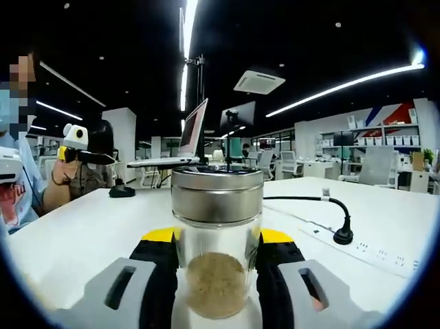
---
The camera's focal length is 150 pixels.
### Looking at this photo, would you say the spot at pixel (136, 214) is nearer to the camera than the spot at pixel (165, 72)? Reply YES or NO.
YES

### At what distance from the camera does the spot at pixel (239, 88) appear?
3.11 meters

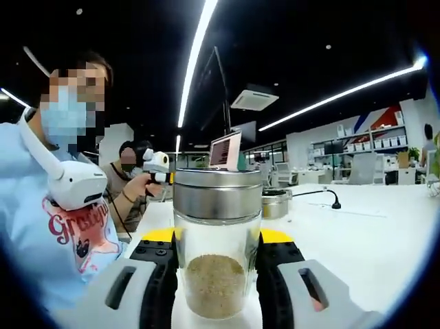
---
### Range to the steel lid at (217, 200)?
0.07 meters

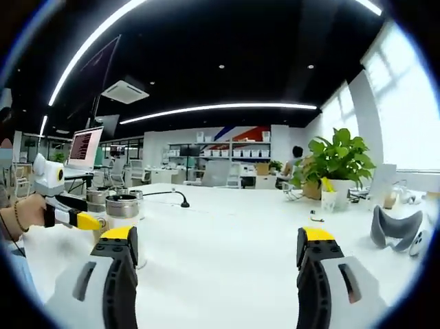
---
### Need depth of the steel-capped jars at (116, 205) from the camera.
0.16 meters

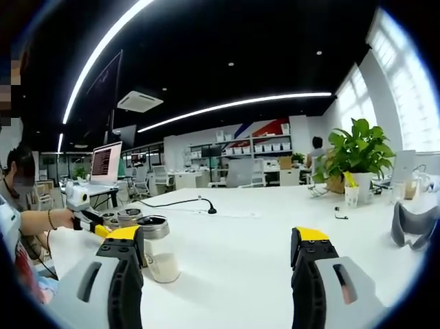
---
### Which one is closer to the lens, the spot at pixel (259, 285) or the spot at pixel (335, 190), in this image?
The spot at pixel (259, 285)

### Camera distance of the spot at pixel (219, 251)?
0.30 meters

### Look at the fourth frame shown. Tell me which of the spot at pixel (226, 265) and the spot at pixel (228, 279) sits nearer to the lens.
The spot at pixel (228, 279)

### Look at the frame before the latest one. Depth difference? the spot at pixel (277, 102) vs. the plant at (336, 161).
3.11 meters

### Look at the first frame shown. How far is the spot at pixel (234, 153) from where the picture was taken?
1.87 meters

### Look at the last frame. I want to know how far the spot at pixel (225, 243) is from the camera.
0.33 meters

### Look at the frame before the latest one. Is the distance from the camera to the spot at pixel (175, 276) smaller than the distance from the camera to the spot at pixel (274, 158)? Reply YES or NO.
YES

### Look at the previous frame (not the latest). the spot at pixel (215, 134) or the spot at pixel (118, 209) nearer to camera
The spot at pixel (118, 209)

